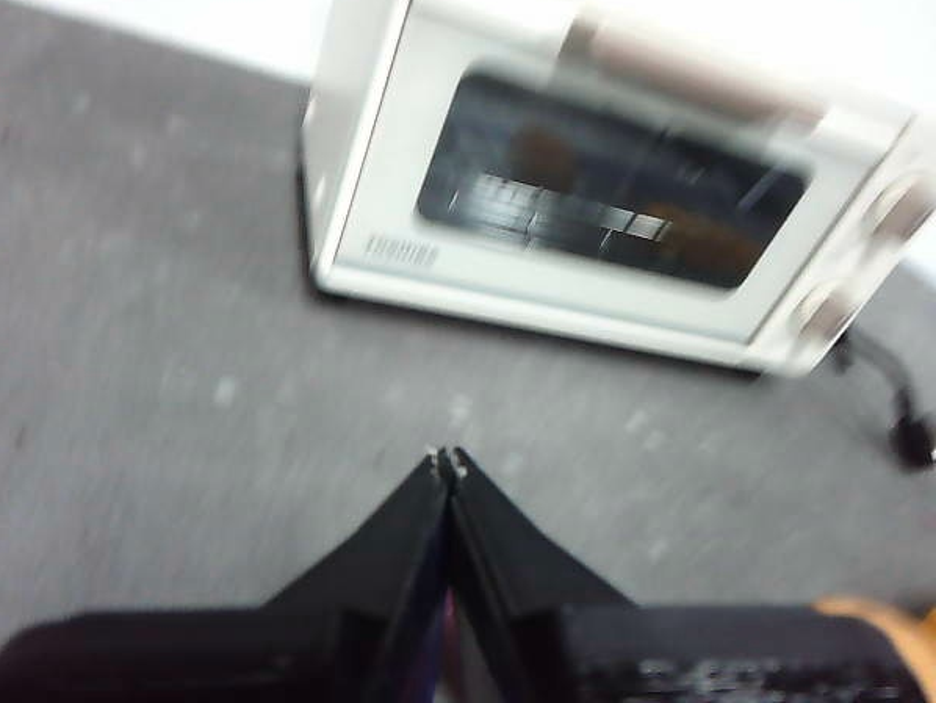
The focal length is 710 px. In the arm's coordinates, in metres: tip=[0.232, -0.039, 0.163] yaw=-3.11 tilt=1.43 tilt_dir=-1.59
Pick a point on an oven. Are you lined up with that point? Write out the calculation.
Oven: at (608, 188)
Going straight down, the gripper lands: below the image
Gap right in the image: about 0.095 m
Gap up in the image: about 0.283 m
Image right, in the arm's axes = (cos(yaw), sin(yaw)) = (cos(-3.11), sin(-3.11)) = (-1.000, -0.032)
Image up, in the arm's axes = (-sin(yaw), cos(yaw)) = (0.032, -1.000)
Move = gap right * image right + gap up * image up = 0.095 * (-1.000, -0.032) + 0.283 * (0.032, -1.000) = (-0.086, -0.286) m
Target = tip + move = (0.232, -0.039) + (-0.086, -0.286) = (0.146, -0.325) m
Length of the move = sqrt((-0.086)^2 + (-0.286)^2) = 0.299 m
Lined up (within 0.02 m)? 0.299 >= 0.02, so no
